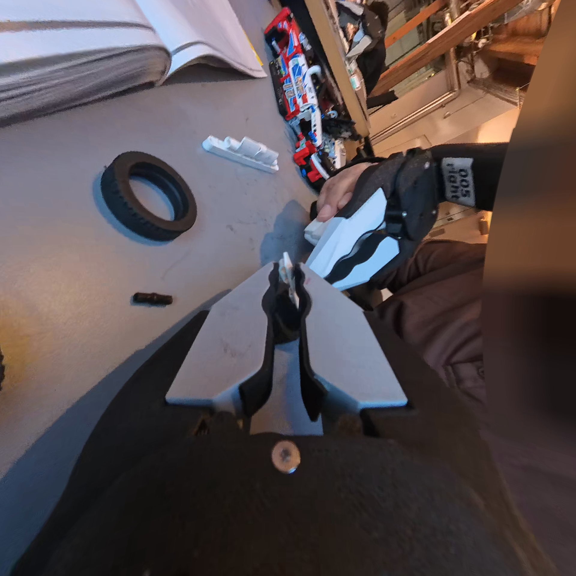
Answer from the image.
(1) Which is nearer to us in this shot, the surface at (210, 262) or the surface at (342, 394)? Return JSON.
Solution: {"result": "surface at (342, 394)"}
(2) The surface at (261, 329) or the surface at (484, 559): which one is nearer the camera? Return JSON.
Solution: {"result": "surface at (484, 559)"}
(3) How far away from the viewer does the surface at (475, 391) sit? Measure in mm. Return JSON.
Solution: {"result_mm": 267}
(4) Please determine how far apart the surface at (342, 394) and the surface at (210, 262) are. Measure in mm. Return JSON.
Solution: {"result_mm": 119}
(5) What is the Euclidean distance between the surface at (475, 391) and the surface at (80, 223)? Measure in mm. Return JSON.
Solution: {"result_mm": 365}
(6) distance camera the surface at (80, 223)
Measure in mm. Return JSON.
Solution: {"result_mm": 101}
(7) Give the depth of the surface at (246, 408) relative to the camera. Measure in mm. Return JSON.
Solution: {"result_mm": 71}
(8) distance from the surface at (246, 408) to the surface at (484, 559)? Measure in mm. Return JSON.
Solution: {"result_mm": 55}
